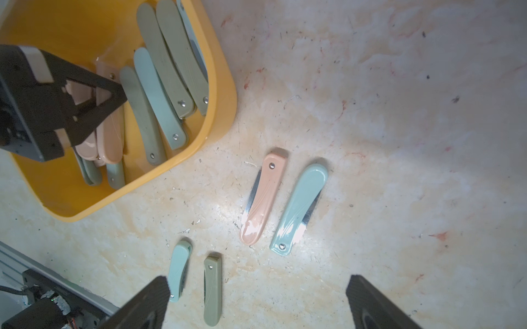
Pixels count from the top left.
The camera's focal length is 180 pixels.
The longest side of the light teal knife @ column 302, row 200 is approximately 10 cm.
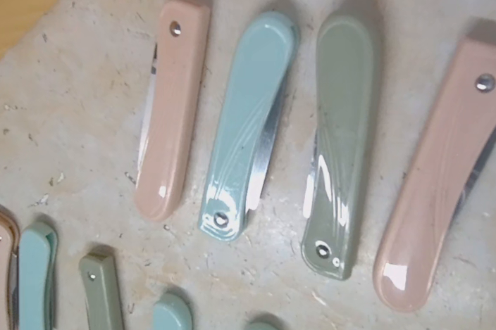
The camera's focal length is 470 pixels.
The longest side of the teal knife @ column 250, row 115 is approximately 10 cm.
